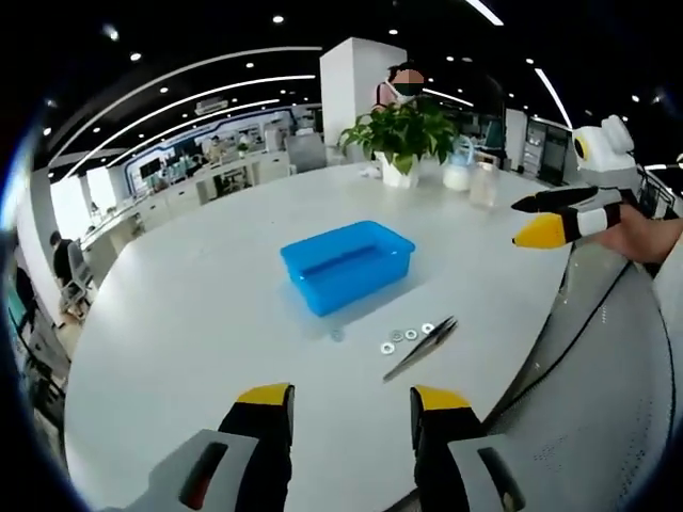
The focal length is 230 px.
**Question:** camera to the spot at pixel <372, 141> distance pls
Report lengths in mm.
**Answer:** 638

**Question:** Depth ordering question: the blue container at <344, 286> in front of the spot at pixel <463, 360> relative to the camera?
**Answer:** Nope

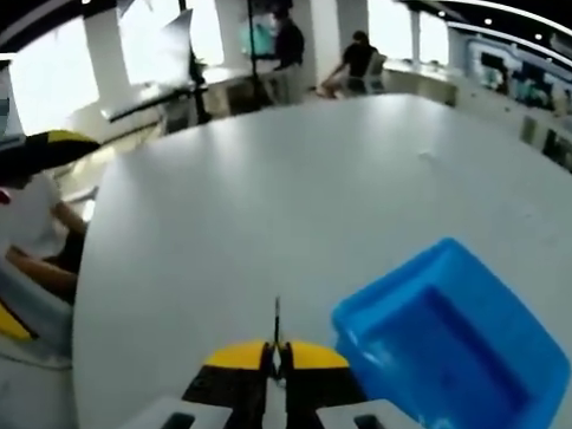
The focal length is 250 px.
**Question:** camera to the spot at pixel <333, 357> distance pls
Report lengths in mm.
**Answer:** 88

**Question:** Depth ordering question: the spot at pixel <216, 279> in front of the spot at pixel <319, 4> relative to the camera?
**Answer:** Yep

